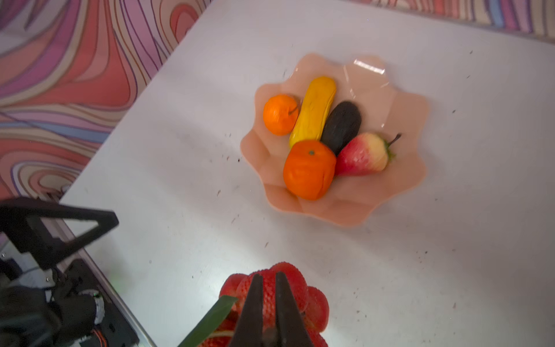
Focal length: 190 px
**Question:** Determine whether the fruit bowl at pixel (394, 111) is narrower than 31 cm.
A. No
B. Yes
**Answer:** B

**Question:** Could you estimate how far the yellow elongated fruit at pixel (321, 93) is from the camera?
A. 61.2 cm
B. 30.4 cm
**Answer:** B

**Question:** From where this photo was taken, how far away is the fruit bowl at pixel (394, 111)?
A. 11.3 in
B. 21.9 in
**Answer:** A

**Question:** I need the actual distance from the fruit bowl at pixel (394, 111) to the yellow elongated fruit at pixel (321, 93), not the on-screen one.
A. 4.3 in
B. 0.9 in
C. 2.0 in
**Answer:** A

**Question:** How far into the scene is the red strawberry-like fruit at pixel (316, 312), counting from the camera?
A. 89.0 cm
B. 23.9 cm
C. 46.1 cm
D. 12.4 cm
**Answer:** D

